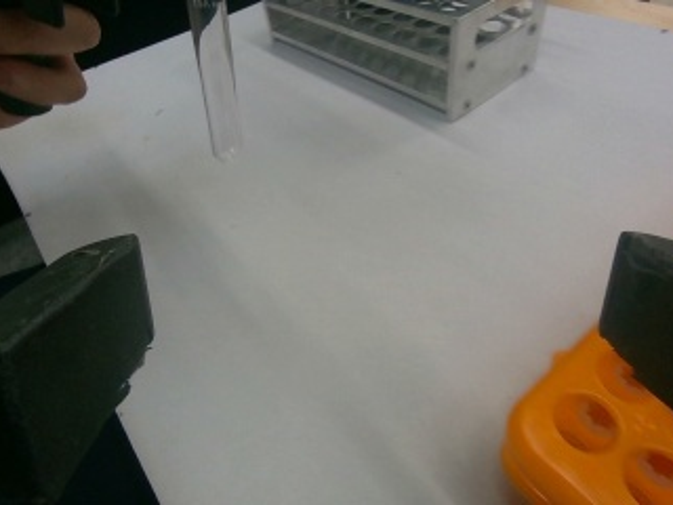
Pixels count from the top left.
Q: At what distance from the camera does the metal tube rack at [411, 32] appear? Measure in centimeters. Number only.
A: 32.8
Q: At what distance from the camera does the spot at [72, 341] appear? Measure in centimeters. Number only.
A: 6.4
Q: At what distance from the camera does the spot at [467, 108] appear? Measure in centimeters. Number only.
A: 33.6
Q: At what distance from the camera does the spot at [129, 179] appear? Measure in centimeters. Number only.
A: 34.2
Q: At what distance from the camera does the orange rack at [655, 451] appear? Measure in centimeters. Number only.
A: 12.9
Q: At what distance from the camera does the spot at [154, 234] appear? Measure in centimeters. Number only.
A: 29.6
